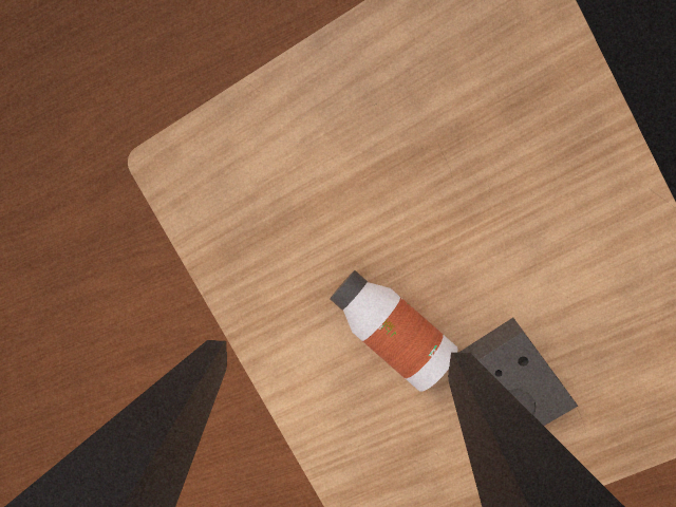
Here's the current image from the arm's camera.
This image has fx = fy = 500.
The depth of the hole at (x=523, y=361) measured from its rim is 7 millimeters.
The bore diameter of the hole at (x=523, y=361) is 7 millimeters.
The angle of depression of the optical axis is 78°.
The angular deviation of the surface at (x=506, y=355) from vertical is 90°.
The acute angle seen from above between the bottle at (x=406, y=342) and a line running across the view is 41°.
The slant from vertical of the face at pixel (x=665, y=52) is 0°.
